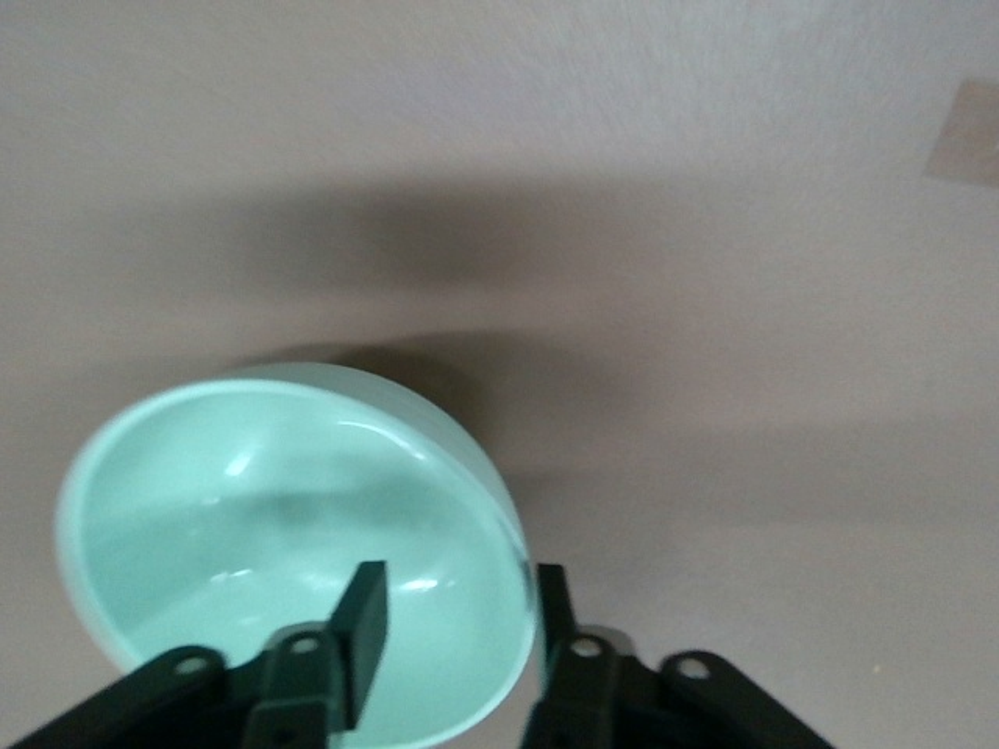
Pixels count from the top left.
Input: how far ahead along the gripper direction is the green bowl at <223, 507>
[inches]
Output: ~1.1 in
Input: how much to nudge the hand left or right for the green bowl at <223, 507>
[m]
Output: Left by 0.077 m
